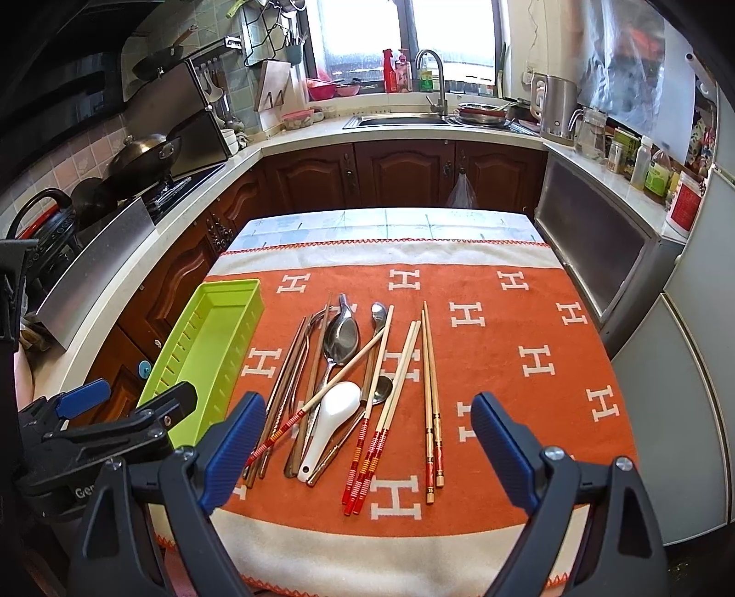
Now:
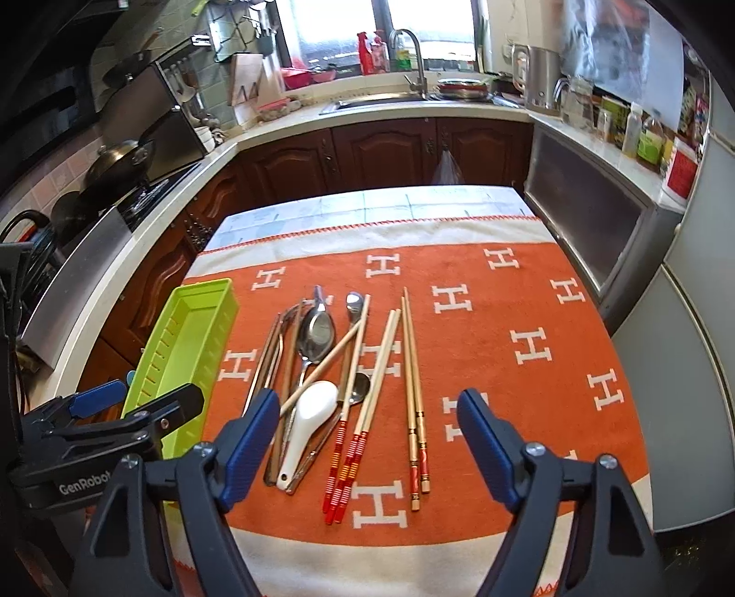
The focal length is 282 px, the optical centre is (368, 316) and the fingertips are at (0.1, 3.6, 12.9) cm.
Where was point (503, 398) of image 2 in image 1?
[510, 406]
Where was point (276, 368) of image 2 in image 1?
[301, 367]
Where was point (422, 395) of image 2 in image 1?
[439, 399]
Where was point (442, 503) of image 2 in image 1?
[453, 497]
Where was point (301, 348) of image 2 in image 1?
[326, 350]
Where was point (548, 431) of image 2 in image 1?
[548, 436]
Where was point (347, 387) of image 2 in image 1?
[370, 388]
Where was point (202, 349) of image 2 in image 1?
[230, 344]
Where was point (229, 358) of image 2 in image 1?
[254, 356]
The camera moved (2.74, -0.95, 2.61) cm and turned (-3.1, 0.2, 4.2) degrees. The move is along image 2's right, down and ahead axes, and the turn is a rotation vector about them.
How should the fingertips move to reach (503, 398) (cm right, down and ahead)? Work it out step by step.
In image 1: (510, 406)
Lens distortion: too large to triangulate
Depth by eye ≈ 25.0 cm
Right of the camera ≈ 13.5 cm
Down from the camera ≈ 8.2 cm
From the fingertips = (right, down, depth) - fingertips = (13.5, 8.2, 25.0) - (0.1, 3.6, 12.9) = (13.4, 4.6, 12.1) cm
Would closing now pinch that exact spot? no
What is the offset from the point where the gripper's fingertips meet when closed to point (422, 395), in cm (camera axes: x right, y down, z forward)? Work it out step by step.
In image 1: (439, 399)
Lens distortion: too large to triangulate
Depth by eye ≈ 26.5 cm
Right of the camera ≈ 5.3 cm
Down from the camera ≈ 7.7 cm
From the fingertips = (right, down, depth) - fingertips = (5.3, 7.7, 26.5) - (0.1, 3.6, 12.9) = (5.2, 4.1, 13.6) cm
Would closing now pinch that exact spot? no
